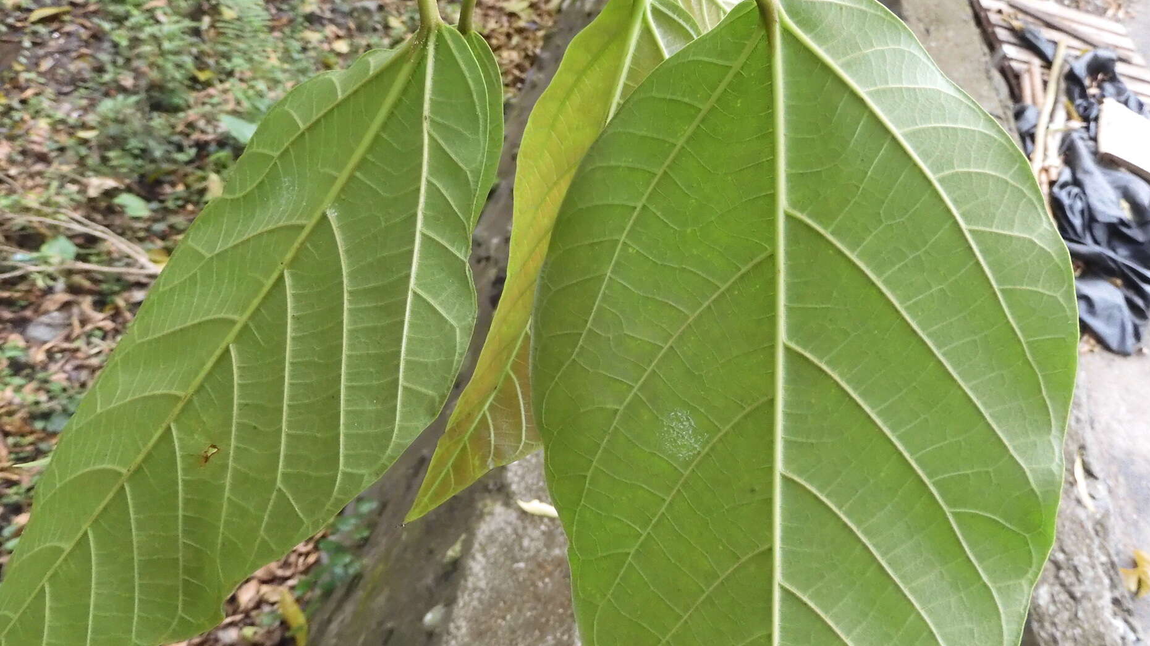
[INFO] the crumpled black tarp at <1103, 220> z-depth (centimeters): 239.6
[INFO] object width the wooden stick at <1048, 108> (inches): 1.4
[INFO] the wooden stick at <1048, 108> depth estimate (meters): 2.619
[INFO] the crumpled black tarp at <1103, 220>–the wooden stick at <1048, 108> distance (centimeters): 43.1
